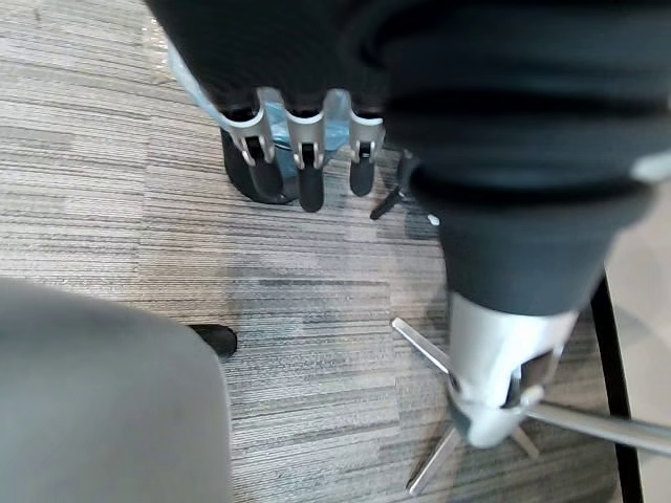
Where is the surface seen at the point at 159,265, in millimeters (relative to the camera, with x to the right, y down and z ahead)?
(-315, 7, 538)

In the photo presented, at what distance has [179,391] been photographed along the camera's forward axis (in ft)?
0.48

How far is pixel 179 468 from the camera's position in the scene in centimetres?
13.2

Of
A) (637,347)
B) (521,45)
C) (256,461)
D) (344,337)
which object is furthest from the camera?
(637,347)

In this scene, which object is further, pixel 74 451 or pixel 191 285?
pixel 191 285

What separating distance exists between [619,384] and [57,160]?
1.29 meters

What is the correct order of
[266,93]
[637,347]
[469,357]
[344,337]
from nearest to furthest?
[469,357]
[266,93]
[344,337]
[637,347]

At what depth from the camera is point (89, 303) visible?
0.448ft

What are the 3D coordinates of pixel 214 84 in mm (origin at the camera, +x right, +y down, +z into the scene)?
(-29, -39, 71)

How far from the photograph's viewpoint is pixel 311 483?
560mm

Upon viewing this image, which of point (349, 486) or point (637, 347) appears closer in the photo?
point (349, 486)

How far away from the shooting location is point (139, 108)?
579 millimetres

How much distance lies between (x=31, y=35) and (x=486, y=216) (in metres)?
0.84

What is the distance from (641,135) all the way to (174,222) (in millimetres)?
622

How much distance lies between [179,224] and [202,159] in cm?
13.4

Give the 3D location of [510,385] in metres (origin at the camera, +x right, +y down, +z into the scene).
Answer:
(0.034, 0.026, 0.066)

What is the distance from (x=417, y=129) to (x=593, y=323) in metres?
1.06

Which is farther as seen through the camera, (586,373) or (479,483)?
(586,373)

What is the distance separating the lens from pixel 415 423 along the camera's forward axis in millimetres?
651

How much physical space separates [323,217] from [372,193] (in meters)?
0.14

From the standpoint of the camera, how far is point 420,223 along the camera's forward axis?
29.61 inches

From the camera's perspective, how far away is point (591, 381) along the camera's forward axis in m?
0.82

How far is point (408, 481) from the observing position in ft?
2.04
